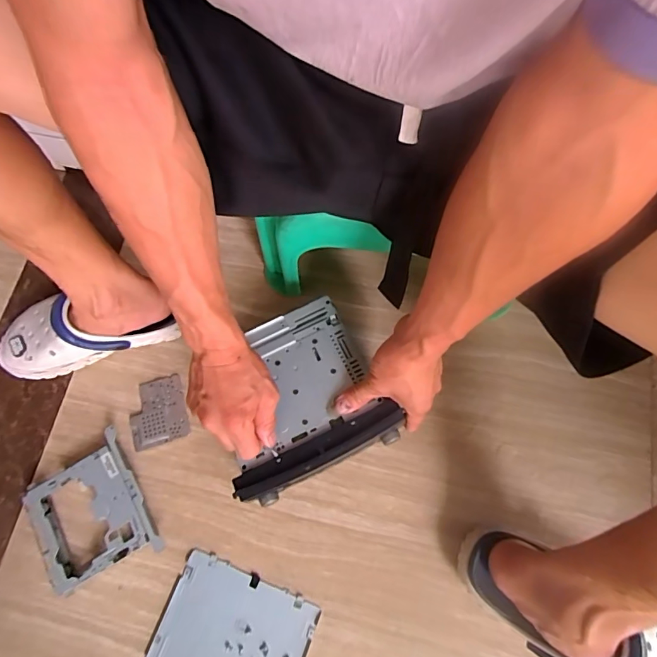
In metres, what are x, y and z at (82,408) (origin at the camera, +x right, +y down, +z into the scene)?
(-0.345, 0.112, 0.624)

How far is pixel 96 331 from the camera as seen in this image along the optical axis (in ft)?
1.84

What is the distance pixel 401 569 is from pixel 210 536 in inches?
9.40

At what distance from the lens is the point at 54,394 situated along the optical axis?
0.62 meters

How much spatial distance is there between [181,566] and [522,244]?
539 mm

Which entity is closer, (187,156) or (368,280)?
(187,156)

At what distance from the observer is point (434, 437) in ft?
1.91

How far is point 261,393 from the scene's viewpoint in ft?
1.46

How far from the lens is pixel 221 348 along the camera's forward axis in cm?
42.7

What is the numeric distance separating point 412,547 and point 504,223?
1.451ft

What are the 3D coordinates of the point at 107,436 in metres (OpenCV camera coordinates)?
(-0.287, 0.140, 0.577)

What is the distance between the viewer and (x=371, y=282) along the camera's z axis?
2.095 ft

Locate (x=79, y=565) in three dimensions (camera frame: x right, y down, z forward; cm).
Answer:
(-30.6, 29.2, 54.8)

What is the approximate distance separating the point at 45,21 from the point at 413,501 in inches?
22.22

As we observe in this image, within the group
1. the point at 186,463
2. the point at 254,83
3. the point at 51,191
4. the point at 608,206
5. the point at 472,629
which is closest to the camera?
the point at 608,206

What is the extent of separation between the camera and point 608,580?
1.171 feet

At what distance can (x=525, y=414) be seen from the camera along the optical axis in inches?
23.10

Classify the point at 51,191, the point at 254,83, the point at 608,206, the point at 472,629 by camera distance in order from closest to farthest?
the point at 608,206 → the point at 254,83 → the point at 51,191 → the point at 472,629

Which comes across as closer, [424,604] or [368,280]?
[424,604]

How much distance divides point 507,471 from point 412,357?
0.27 metres

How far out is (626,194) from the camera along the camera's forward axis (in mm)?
208

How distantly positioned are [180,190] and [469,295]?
0.23 meters
